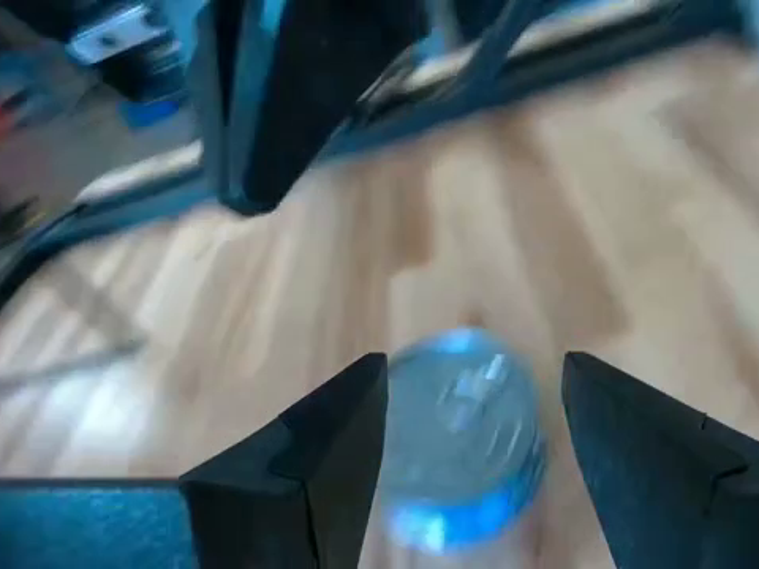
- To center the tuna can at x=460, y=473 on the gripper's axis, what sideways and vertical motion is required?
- The lateral and vertical move bringing the gripper in line with the tuna can at x=460, y=473 is 0.0 inches to the left and 3.2 inches down.
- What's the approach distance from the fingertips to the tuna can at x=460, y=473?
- Looking down the gripper's axis, the fingertips are behind the tuna can at x=460, y=473 by 2.7 inches.
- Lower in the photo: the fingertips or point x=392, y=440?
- Point x=392, y=440 is lower in the photo.
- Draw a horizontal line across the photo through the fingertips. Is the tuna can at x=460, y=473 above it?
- No.
